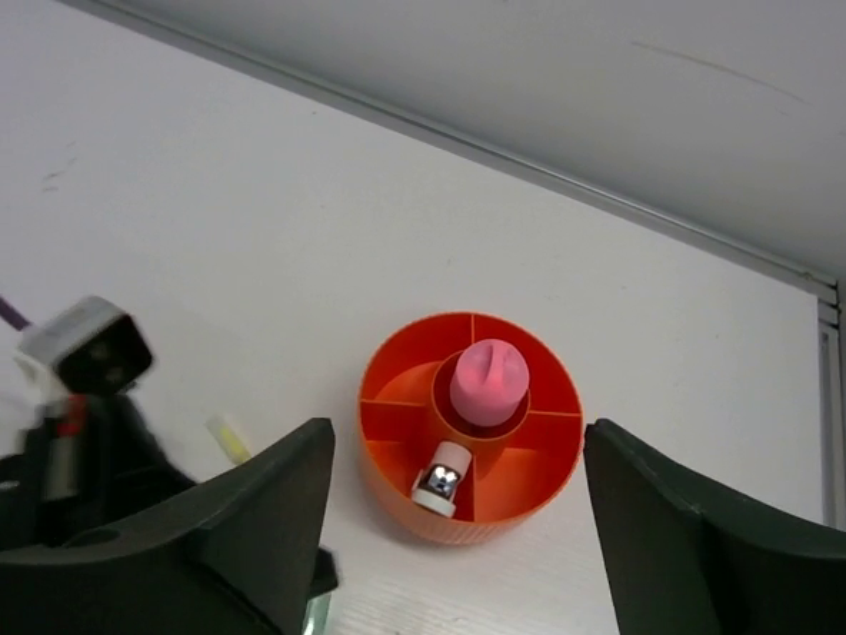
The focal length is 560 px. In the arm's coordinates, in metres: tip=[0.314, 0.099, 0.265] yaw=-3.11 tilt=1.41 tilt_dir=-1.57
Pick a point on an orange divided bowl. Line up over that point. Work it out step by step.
Orange divided bowl: pixel (525, 458)
Where the gripper would land: (394, 593)
Error right in the image ≈ 0.084 m
Error up in the image ≈ 0.082 m
Image right, in the arm's axes = (cos(yaw), sin(yaw)) = (cos(-3.11), sin(-3.11)) = (-1.000, -0.032)
Image up, in the arm's axes = (-sin(yaw), cos(yaw)) = (0.032, -1.000)
Move = error right × image right + error up × image up = 0.084 × (-1.000, -0.032) + 0.082 × (0.032, -1.000) = (-0.081, -0.085) m
Goal = tip + move = (0.314, 0.099) + (-0.081, -0.085) = (0.233, 0.014) m
Length of the move = √((-0.081)² + (-0.085)²) = 0.117 m
Already lined up (within 0.02 m)? 0.117 ≥ 0.02, so no
